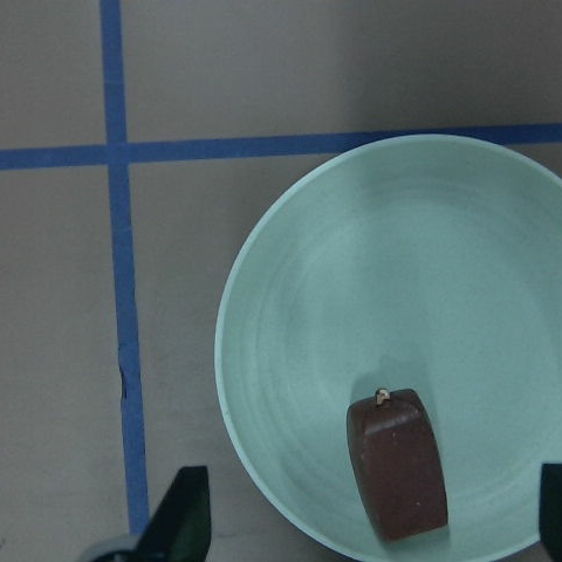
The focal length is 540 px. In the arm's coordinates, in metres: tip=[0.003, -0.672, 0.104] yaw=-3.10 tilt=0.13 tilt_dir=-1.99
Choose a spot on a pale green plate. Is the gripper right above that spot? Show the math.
Pale green plate: at (433, 264)
Spot straight below the gripper: (346, 414)
Offset right in the image ~ 0.047 m
Offset up in the image ~ 0.067 m
Image right, in the arm's axes = (cos(yaw), sin(yaw)) = (cos(-3.10), sin(-3.10)) = (-0.999, -0.042)
Image up, in the arm's axes = (-sin(yaw), cos(yaw)) = (0.042, -0.999)
Move = offset right * image right + offset up * image up = 0.047 * (-0.999, -0.042) + 0.067 * (0.042, -0.999) = (-0.044, -0.069) m
Goal = tip + move = (0.003, -0.672) + (-0.044, -0.069) = (-0.041, -0.741) m
Length of the move = sqrt((-0.044)**2 + (-0.069)**2) = 0.082 m
Lined up (within 0.02 m)? 0.082 >= 0.02, so no
